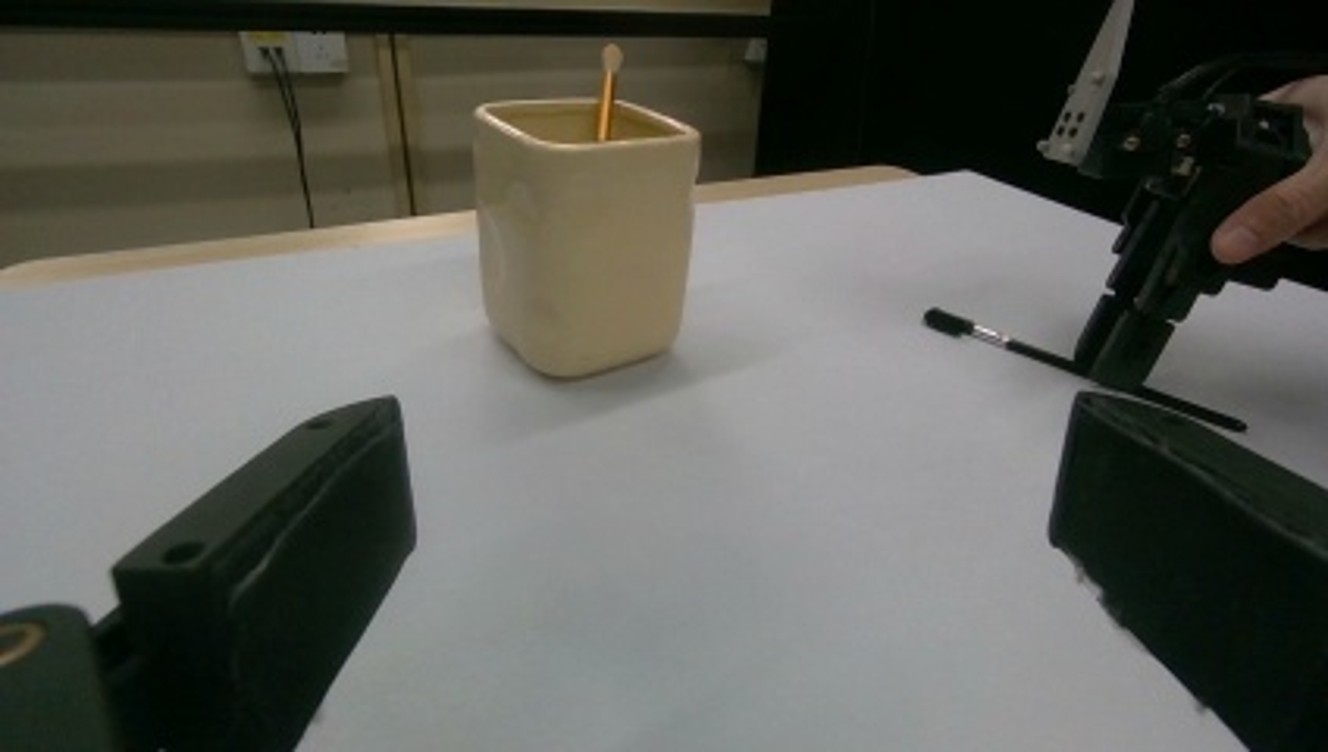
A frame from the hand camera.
**Find the true width of the cup.
a. 9.6 centimetres b. 14.7 centimetres**
a

**Distance, the makeup brush at 612,54 to the cup at 584,198?
a. 6.8 centimetres b. 17.5 centimetres c. 10.9 centimetres**
c

**Can u tell how long the cup is
a. 7.0 centimetres b. 13.6 centimetres**
b

**Compare the depth of the makeup brush and the cup. Which is farther?
a. the cup b. the makeup brush**
b

